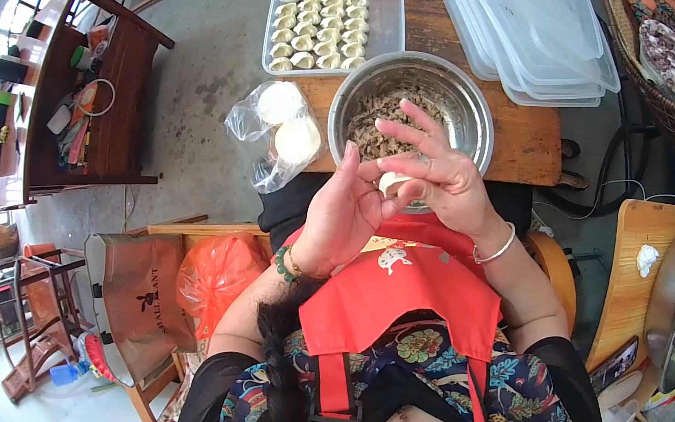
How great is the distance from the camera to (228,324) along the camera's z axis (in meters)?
0.34

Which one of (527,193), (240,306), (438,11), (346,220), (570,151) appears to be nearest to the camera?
(346,220)

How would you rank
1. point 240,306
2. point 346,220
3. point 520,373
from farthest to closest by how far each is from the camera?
1. point 240,306
2. point 346,220
3. point 520,373

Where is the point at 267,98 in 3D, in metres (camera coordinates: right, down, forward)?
(-0.125, -0.197, 0.460)

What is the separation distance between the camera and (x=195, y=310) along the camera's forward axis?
548 millimetres

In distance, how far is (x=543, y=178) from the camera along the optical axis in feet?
1.48

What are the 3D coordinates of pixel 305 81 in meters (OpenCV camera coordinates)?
(-0.063, -0.240, 0.489)

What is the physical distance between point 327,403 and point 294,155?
357 millimetres

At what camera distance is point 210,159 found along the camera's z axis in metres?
1.10

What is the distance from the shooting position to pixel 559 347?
0.723 ft

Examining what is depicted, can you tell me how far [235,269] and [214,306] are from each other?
0.313 ft

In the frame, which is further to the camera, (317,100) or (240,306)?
(317,100)

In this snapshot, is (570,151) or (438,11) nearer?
(438,11)

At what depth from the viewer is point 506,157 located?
1.498 ft

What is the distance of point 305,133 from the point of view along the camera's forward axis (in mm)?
445

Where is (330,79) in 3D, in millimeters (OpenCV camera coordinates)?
(-15, -243, 486)

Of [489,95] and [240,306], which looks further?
[489,95]

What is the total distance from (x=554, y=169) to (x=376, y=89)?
15.36 inches

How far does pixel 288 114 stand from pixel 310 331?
1.137 ft

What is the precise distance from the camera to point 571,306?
0.41 m

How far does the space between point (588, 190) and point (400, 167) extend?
1.27 metres

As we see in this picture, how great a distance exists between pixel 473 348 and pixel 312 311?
0.517ft

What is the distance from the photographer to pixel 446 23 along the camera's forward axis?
17.72 inches
